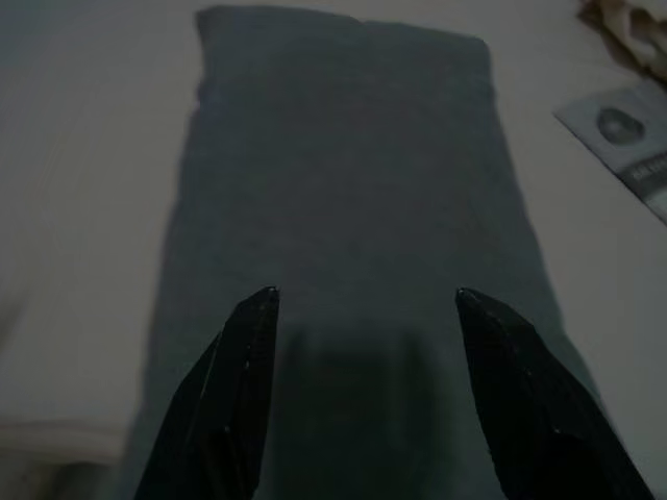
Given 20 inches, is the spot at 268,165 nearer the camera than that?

yep

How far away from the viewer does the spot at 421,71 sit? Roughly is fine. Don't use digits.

fourteen inches

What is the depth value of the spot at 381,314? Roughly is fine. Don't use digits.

nine inches

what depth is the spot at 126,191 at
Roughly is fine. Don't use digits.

sixteen inches

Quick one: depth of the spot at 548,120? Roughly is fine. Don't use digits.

eighteen inches

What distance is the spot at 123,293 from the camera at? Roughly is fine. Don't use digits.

fourteen inches

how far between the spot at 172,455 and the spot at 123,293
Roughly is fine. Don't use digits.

thirteen inches

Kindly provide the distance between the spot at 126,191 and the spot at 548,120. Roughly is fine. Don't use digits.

eighteen inches

